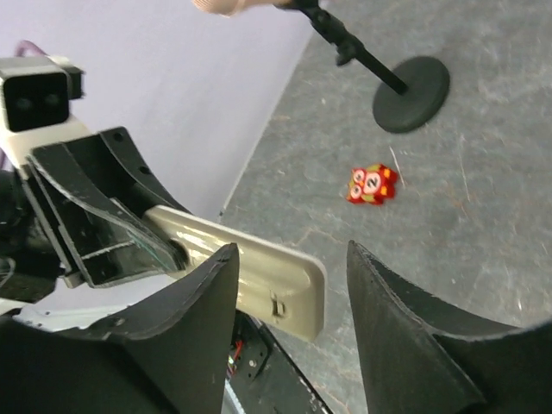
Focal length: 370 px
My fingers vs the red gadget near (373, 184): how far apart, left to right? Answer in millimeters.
106 mm to the right

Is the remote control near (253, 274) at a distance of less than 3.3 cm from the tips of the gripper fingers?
no

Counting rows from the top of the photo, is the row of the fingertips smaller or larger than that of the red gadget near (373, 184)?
larger

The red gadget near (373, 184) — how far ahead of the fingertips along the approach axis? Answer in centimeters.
about 26.2 cm

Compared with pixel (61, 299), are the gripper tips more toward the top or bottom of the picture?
top

